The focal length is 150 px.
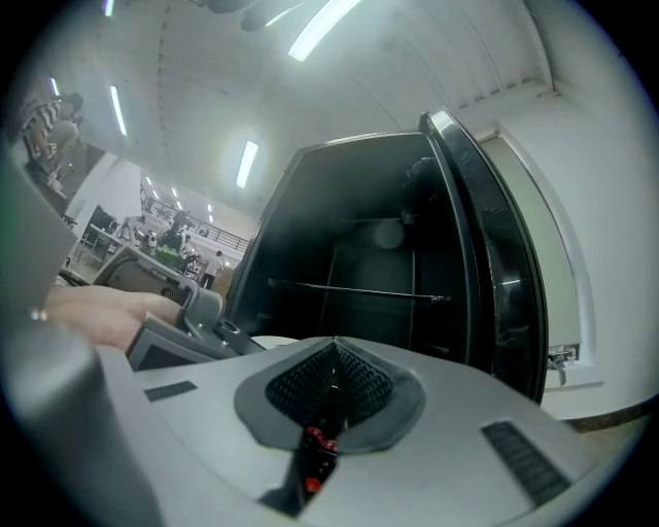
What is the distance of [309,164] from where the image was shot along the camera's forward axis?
1.276 feet

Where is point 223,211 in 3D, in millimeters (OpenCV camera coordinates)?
(-2838, -1289, 3546)

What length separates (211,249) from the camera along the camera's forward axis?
3.859 metres

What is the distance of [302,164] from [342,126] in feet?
6.547

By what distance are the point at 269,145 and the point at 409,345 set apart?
2.899 meters

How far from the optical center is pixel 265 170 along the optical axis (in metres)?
2.525

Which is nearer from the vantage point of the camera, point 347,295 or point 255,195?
point 347,295

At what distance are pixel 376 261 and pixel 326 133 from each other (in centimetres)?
218.8

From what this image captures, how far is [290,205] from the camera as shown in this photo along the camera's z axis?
1.126 feet

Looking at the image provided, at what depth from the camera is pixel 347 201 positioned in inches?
20.01

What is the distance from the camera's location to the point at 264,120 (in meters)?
1.655

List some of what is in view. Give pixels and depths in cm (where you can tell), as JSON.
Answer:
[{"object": "fridge", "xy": [360, 247], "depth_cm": 54.0}, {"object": "open door", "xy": [495, 269]}]

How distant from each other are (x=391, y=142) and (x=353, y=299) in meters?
0.437

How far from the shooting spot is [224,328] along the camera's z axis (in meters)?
0.126

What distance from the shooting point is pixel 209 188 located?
303.6 cm

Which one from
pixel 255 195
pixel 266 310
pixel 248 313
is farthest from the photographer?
pixel 255 195

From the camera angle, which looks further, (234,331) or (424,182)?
(424,182)

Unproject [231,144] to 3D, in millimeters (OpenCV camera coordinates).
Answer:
(-1688, -1944, 1999)
